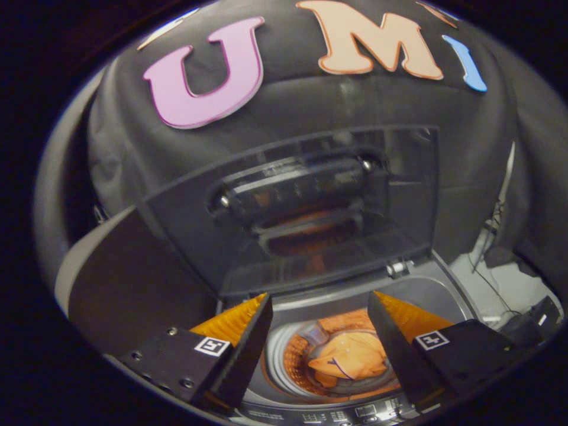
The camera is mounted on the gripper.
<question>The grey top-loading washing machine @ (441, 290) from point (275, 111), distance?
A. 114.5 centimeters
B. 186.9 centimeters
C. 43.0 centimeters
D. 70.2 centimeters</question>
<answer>C</answer>
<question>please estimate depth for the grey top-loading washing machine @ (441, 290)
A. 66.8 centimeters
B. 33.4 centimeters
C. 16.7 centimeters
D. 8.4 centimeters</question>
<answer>C</answer>
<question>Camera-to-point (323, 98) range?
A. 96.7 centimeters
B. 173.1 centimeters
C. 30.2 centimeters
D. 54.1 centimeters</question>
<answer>C</answer>
